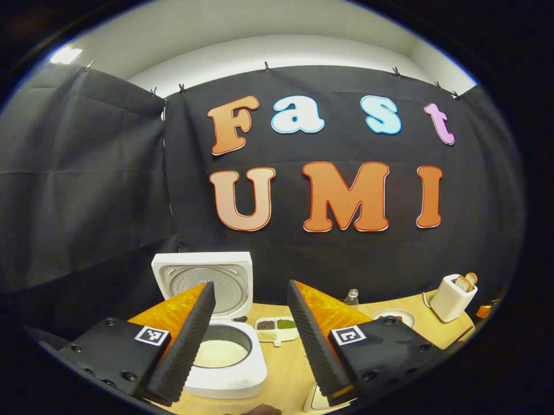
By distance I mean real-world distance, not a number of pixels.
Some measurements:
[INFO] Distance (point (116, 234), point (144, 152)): 523 millimeters
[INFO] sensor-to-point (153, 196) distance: 792 millimeters
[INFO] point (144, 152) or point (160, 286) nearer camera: point (160, 286)
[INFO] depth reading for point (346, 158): 664 millimeters
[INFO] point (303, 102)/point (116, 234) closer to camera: point (116, 234)
